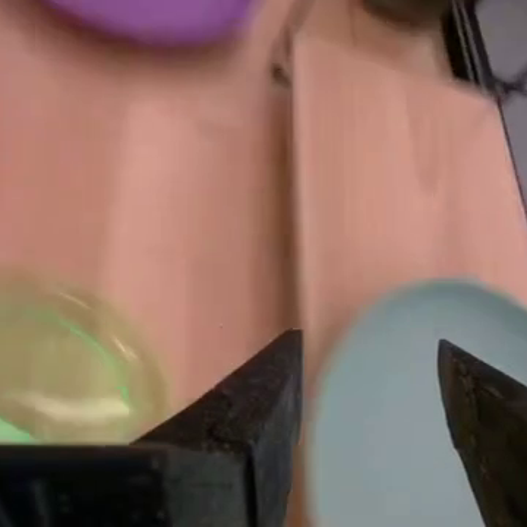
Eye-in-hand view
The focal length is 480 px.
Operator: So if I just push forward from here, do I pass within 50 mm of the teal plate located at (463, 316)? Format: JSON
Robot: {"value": false}
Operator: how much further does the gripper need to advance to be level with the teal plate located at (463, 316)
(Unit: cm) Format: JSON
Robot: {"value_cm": 15.3}
